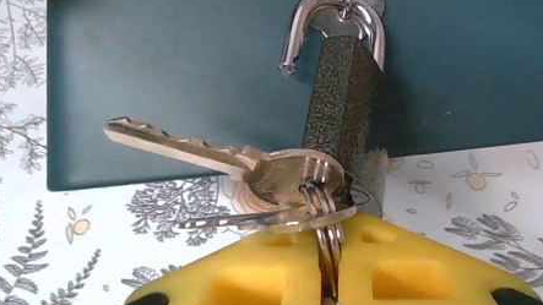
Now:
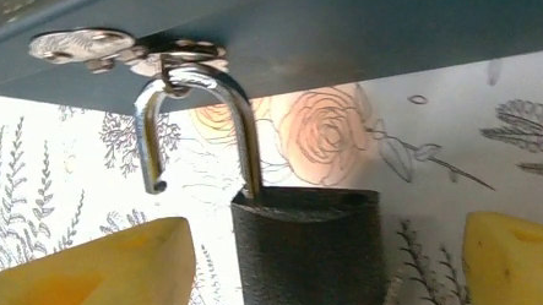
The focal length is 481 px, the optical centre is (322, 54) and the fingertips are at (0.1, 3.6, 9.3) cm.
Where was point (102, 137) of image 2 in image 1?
[131, 209]
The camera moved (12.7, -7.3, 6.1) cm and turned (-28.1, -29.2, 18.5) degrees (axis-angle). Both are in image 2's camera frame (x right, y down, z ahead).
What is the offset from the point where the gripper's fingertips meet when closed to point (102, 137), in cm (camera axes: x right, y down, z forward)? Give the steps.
In image 1: (131, 209)
Lens distortion: small
Without the rotation = (131, 209) rotated by (28.1, 29.2, -18.5) degrees = (405, -26)
Shift in x = 405 - 102 = 303 px
Pixels from centre = 405 - 322 = 83 px
Depth = (focal length * move right - pixels from centre * move ahead) / shift = (481 * 12.7 - 83 * 6.1) / 303 = (6108.7 - 506.3) / 303 = 5602.4 / 303 = 18.5 cm
Right of the camera = (x - centre x) * depth / focal length = (102 - 322) * 18.5 / 481 = -8.5 cm
Down from the camera = (y - centre y) * depth / focal length = (137 - 54) * 18.5 / 481 = 3.2 cm
Offset = (right, down, depth) - fingertips = (-8.5, 3.2, 18.5) - (0.1, 3.6, 9.3) = (-8.6, -0.4, 9.2) cm
Between the fingers? no
